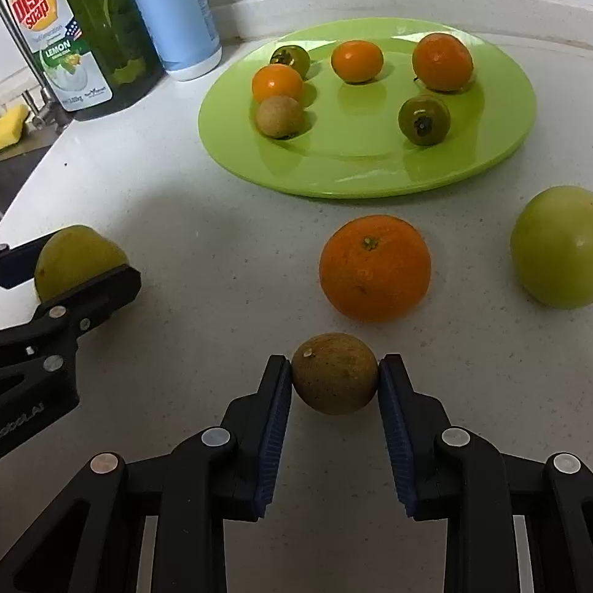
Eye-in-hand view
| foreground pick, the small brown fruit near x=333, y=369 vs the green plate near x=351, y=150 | the small brown fruit |
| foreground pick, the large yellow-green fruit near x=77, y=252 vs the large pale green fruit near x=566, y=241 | the large pale green fruit |
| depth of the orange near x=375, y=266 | 13 centimeters |
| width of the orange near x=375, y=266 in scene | 4 centimeters |
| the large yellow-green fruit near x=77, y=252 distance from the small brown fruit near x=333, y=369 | 12 centimeters |
